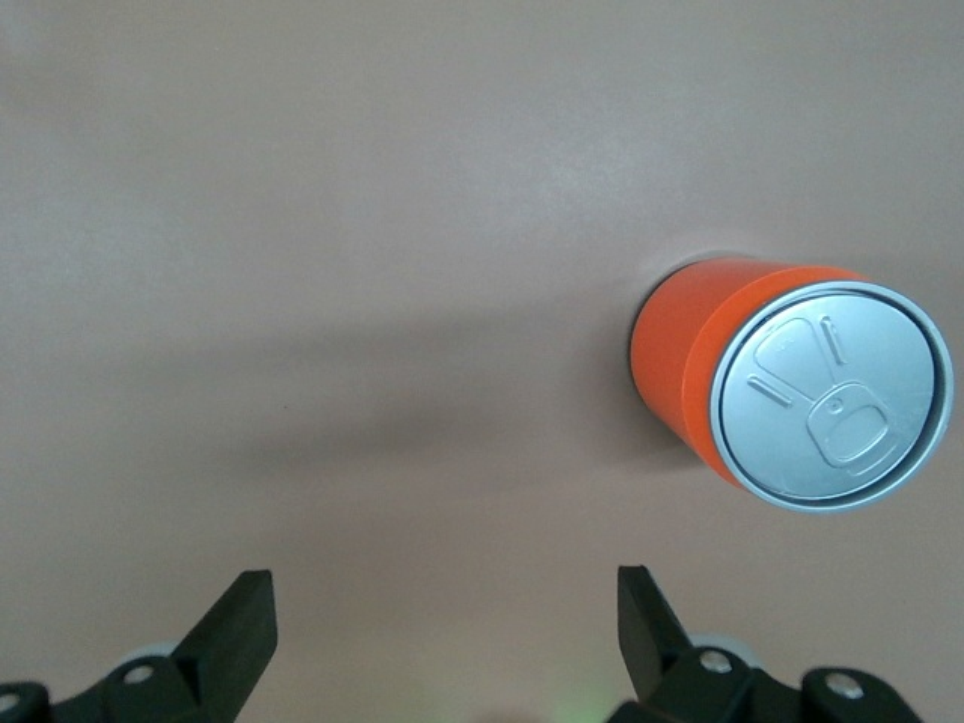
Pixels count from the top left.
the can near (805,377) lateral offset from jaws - 9.0 inches to the right
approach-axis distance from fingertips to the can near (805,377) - 9.1 inches
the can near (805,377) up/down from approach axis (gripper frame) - 0.9 inches up
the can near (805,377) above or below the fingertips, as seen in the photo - above
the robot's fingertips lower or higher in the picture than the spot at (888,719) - higher
